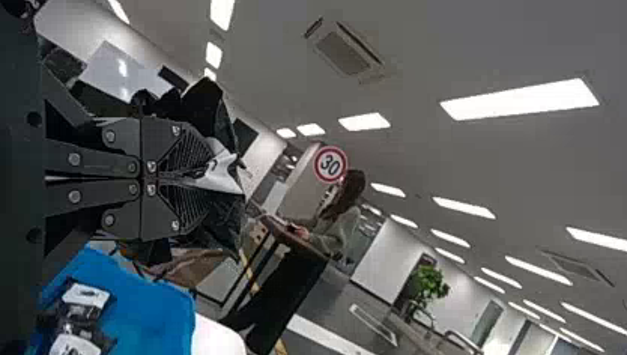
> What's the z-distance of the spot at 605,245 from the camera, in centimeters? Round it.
362
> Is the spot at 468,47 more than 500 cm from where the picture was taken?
No
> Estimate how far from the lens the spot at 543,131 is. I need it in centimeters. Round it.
265
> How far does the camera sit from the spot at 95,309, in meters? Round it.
0.51
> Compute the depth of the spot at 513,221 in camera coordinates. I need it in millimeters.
4472
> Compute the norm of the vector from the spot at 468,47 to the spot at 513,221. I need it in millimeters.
3128
